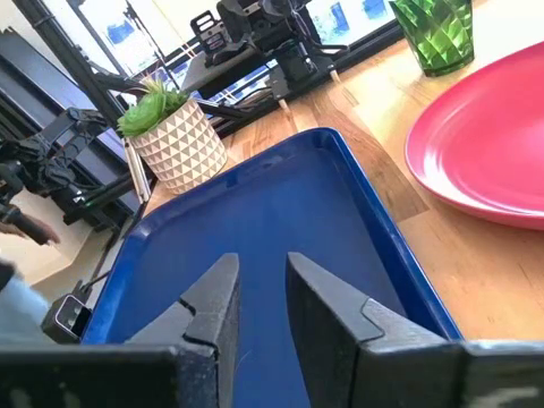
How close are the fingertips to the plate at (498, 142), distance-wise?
33.1 cm in a straight line.

